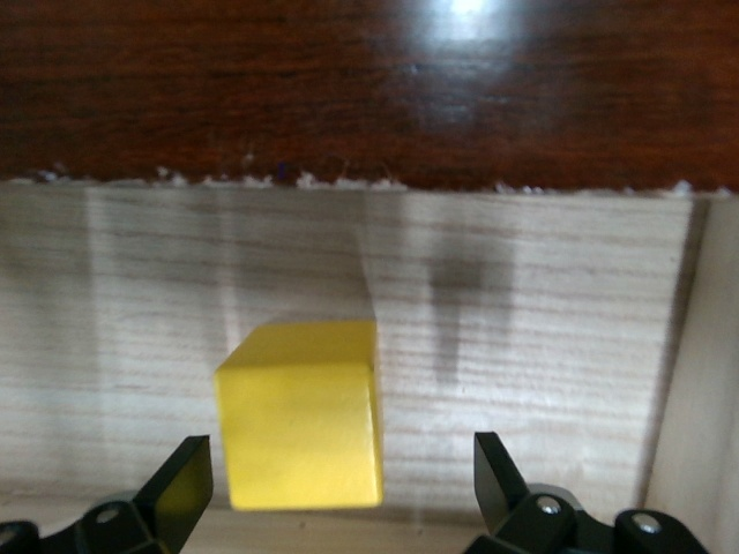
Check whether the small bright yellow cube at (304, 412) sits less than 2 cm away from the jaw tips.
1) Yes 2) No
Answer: 2)
